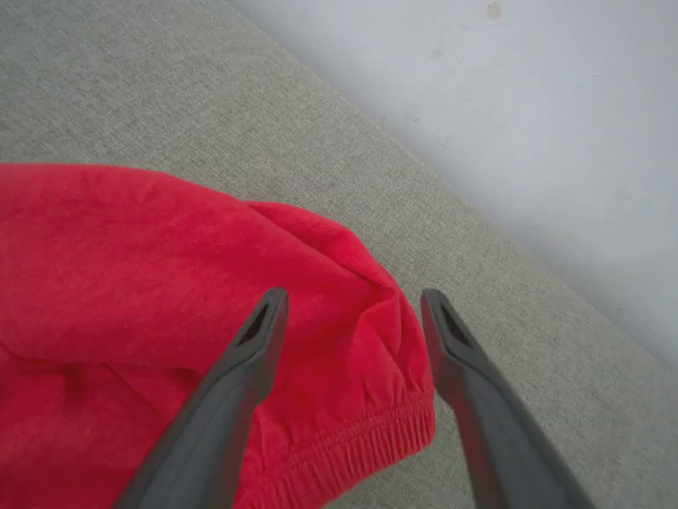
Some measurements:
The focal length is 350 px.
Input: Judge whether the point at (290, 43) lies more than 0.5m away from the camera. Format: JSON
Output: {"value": false}
